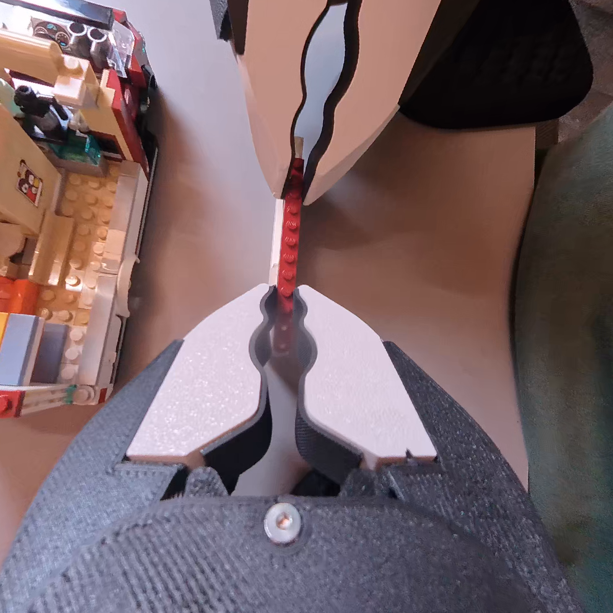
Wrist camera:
### Let me know the depth of the point at (379, 271).
19.8cm

### Can you tell me which is farther away, the point at (215, 60) or the point at (390, 511)?
The point at (215, 60)

### How far is it from the point at (390, 511) over to the point at (300, 483)?
12.3cm

### depth of the point at (587, 176) relative to the point at (156, 190), how much more
3.3cm

### Which one is farther, camera-wise: the point at (544, 152) or the point at (300, 483)?
The point at (544, 152)

### I'd like to know the distance between the point at (379, 271) and the point at (215, 60).
16.9cm

### Measure the straight-line distance from the point at (156, 190) to the point at (587, 176).
25.7cm

